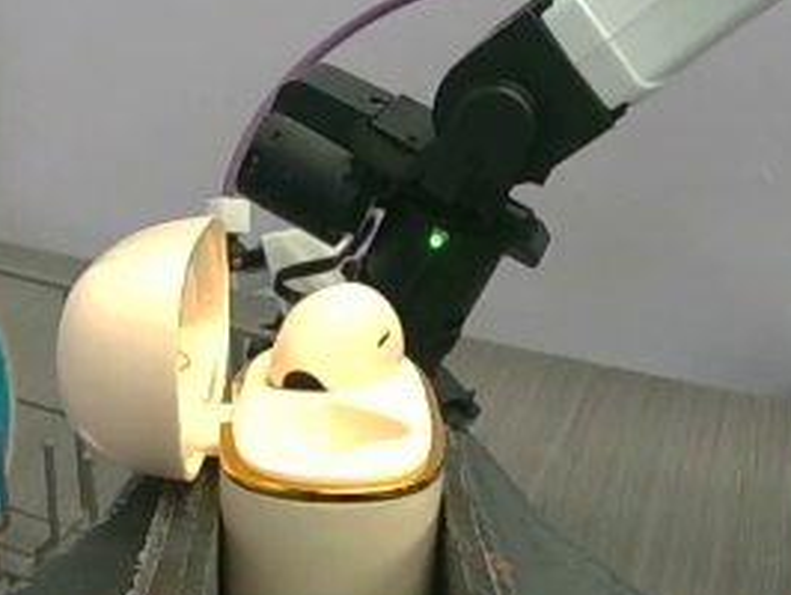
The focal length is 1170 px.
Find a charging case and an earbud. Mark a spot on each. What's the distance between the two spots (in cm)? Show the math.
Charging case: pixel (331, 474), depth ≈ 10.6 cm
Earbud: pixel (343, 340), depth ≈ 12.2 cm
Difference across the image ≈ 1.2 cm
Depth difference = 12.2 - 10.6 = 1.6 cm
Total distance = √(difference across the image² + depth difference²) = √(1.2² + 1.6²) = 2.0 cm
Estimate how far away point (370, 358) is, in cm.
12.2
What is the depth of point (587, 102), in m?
0.450
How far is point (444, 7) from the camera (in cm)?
80.9
